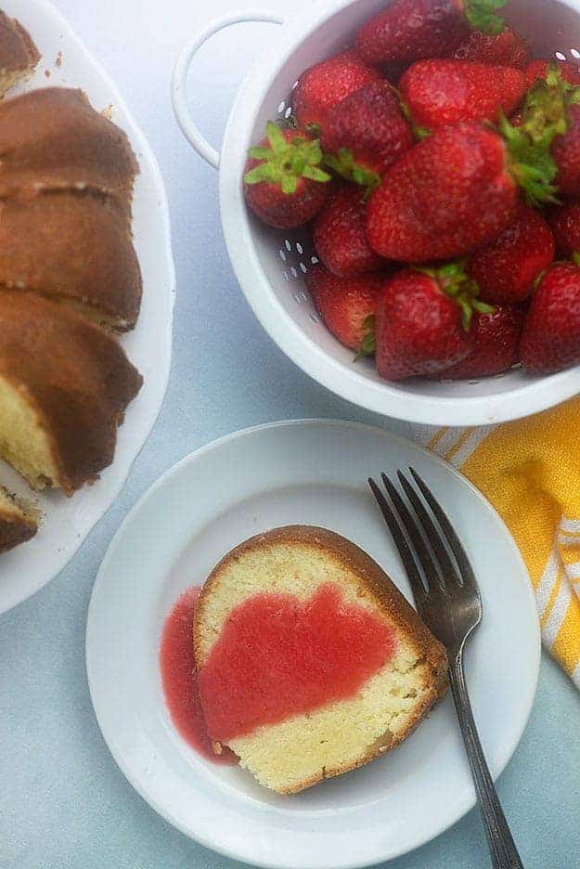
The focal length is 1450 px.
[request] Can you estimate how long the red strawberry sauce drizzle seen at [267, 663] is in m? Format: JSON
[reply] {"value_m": 0.086}
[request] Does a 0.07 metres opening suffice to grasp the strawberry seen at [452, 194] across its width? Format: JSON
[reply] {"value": true}
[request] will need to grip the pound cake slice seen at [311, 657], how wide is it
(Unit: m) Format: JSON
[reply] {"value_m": 0.086}
